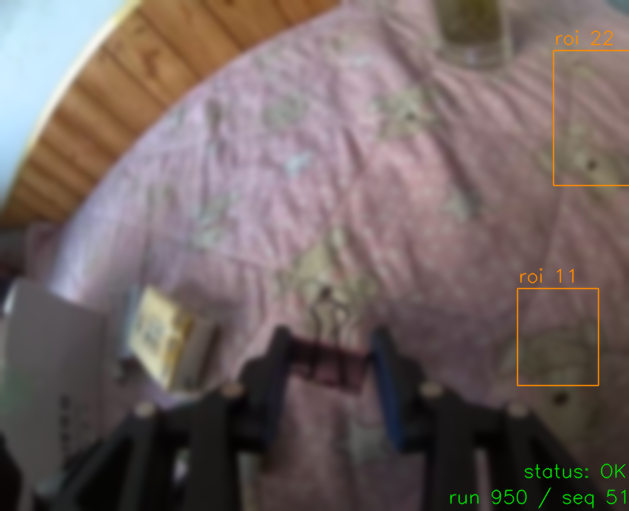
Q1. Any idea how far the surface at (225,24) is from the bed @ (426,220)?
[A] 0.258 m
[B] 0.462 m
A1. B

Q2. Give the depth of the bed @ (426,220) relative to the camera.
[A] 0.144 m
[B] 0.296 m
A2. A

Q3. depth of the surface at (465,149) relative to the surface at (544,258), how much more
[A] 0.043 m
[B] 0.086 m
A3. A

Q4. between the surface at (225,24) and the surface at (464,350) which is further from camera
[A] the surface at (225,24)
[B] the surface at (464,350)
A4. A

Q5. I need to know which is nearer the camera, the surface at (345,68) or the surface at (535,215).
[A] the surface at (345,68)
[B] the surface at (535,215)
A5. B

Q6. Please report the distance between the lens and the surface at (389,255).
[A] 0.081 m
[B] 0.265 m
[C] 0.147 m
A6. C

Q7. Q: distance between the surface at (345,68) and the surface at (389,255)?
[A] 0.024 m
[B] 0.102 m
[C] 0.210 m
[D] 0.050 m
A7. C

